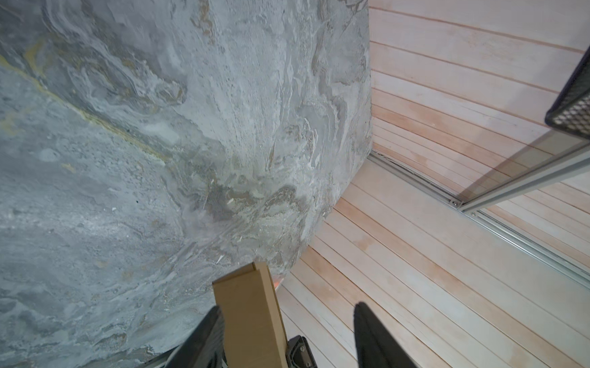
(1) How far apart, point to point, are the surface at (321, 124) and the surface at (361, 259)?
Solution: 62.0 cm
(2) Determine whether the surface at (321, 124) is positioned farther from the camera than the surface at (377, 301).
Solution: no
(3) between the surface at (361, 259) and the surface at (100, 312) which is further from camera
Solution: the surface at (361, 259)
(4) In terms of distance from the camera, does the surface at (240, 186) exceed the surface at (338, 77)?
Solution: no
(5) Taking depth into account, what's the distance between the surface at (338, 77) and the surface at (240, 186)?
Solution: 25.6 cm
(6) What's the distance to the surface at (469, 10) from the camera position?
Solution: 30.2 cm
